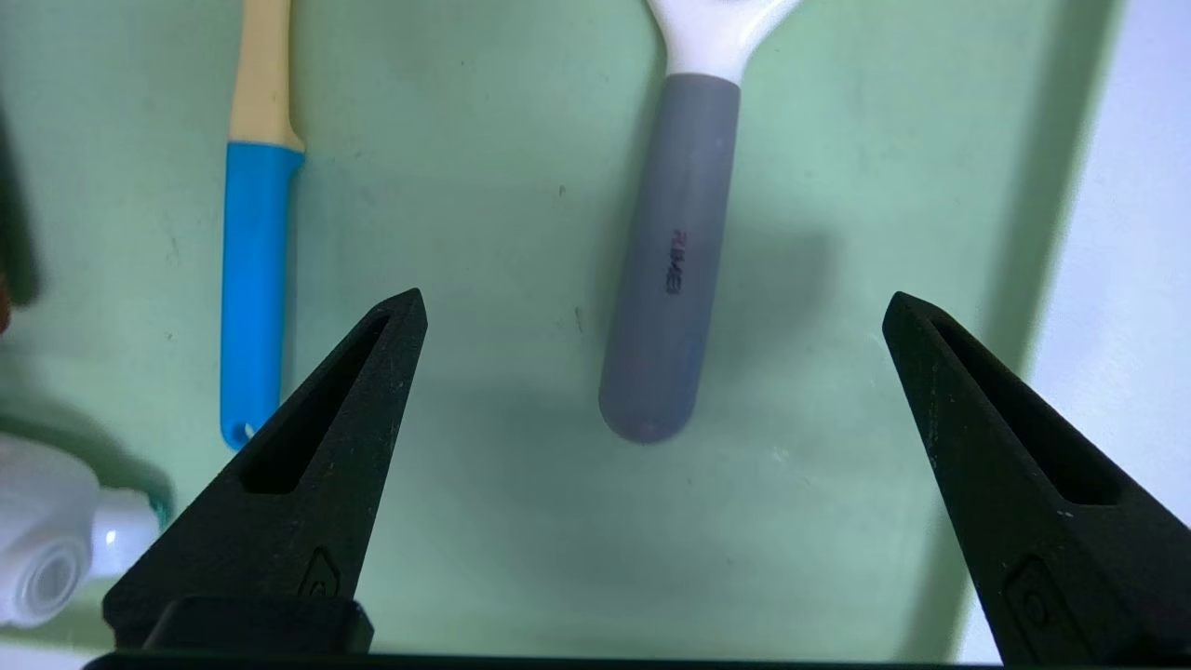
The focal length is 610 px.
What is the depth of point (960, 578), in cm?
16.5
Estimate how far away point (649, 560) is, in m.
0.171
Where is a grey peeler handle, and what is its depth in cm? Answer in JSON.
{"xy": [672, 261], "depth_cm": 14.2}
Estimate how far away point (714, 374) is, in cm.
16.1
